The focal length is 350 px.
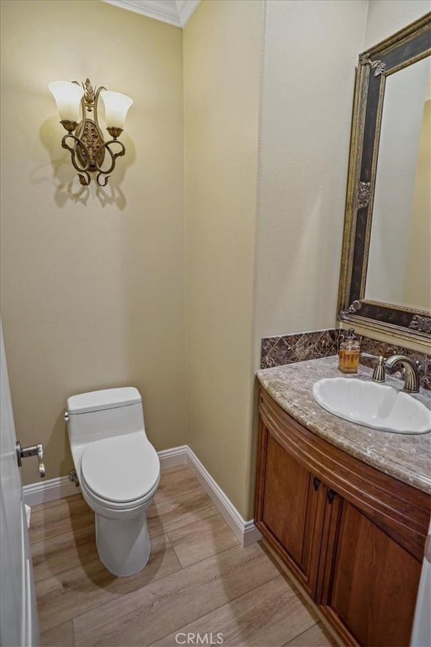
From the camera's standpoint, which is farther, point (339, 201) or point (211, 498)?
point (211, 498)

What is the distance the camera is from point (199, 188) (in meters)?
1.93

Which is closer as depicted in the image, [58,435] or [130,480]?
[130,480]

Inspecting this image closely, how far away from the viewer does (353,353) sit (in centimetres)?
156

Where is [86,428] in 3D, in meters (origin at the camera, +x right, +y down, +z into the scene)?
(-0.69, 0.56, 1.90)

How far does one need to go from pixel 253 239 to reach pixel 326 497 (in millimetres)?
1020

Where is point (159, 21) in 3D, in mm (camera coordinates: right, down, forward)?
(-299, -1605, 1874)

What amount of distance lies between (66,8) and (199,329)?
1705 mm

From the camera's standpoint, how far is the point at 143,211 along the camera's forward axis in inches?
79.7

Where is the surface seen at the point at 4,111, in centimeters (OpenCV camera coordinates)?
(-98, -98, 164)

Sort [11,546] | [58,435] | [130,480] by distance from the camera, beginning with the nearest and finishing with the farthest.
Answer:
[11,546]
[130,480]
[58,435]

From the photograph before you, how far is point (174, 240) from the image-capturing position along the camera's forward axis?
214 cm

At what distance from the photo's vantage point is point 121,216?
197 cm

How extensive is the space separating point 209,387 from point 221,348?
0.31 m

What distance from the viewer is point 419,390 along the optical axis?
53.9 inches

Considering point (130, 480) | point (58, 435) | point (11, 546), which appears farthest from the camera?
point (58, 435)

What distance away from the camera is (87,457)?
1738 mm

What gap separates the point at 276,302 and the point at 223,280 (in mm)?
315

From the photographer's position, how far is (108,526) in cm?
162

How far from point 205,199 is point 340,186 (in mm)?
674

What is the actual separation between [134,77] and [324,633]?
8.92 feet

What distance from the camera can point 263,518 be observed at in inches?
66.3

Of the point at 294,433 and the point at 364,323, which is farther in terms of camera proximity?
the point at 364,323
